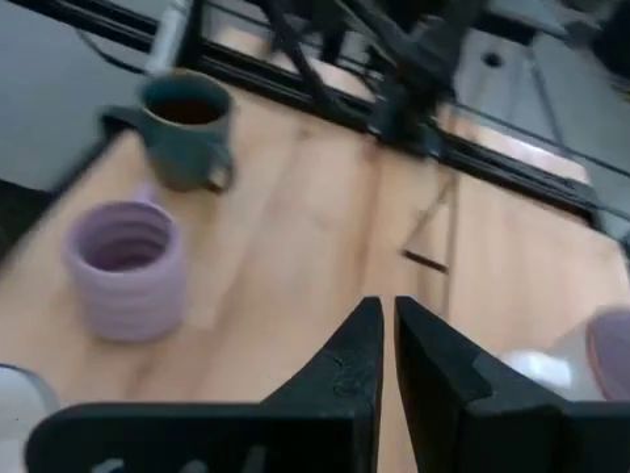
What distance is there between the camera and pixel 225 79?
2.263 ft

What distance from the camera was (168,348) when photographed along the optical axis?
394 mm

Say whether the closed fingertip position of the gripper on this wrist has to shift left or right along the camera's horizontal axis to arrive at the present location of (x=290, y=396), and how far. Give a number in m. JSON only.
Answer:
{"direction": "left", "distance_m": 0.023}

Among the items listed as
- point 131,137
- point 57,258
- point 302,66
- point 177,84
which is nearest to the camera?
point 57,258

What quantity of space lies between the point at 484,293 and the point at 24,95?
2075 mm

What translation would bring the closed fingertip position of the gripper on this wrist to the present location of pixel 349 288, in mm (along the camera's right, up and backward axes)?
(21, -41, -383)

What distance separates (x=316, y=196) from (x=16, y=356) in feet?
1.174

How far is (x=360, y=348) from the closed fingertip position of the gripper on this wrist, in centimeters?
3.5

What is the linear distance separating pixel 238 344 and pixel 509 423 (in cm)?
39.0

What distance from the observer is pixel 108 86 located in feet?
6.575

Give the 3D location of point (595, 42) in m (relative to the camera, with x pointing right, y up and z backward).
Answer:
(2.802, 1.938, -4.021)

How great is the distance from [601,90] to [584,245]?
163.66 inches

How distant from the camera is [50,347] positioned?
371 mm

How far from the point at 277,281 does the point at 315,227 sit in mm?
99

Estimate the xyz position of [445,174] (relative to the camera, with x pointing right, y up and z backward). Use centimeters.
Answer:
(21.8, 10.4, -69.6)

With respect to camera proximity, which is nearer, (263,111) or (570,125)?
(263,111)

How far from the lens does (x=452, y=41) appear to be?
592 mm

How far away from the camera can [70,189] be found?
0.479 m

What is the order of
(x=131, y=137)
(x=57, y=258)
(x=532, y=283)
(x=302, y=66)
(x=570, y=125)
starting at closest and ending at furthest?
(x=532, y=283), (x=57, y=258), (x=131, y=137), (x=302, y=66), (x=570, y=125)

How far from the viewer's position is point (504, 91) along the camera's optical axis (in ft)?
9.833

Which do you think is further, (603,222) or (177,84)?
(603,222)

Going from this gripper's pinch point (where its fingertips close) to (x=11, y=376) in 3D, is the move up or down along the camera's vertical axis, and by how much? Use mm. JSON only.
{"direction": "down", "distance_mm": 60}

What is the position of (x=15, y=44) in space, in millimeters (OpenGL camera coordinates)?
(-1334, 860, -2020)

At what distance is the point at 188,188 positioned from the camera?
50.6 centimetres

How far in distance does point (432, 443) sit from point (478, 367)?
16mm

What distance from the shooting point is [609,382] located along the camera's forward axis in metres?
0.186
